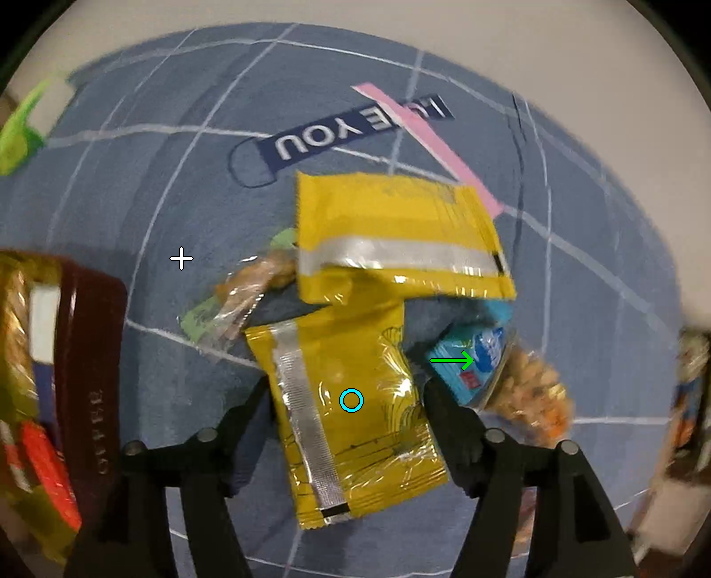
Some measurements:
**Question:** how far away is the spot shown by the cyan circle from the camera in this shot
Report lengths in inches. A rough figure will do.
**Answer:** 4 inches

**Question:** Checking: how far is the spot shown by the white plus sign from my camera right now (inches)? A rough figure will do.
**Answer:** 5 inches

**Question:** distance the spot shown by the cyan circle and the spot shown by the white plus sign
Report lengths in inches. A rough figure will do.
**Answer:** 4 inches

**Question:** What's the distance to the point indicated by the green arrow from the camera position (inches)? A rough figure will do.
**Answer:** 5 inches

